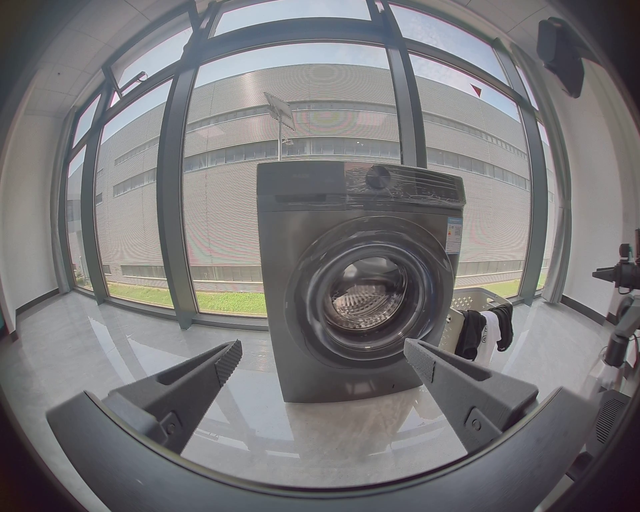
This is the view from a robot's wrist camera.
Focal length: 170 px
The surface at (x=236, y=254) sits 40.9 in from the camera.
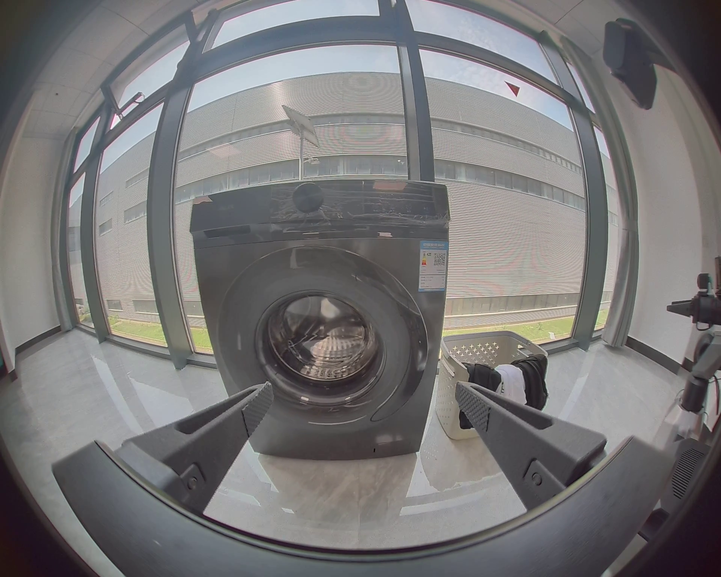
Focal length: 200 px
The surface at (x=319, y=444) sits 20.0 in from the camera.
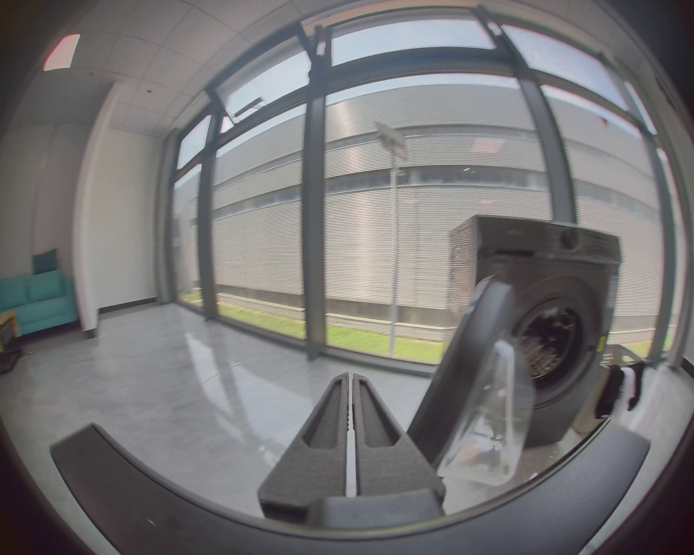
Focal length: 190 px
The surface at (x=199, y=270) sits 67.8 in from the camera.
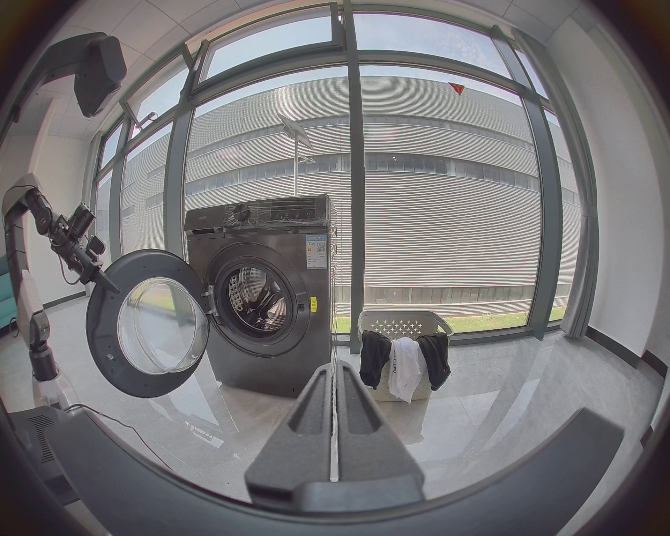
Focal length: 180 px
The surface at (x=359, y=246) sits 37.6 in from the camera.
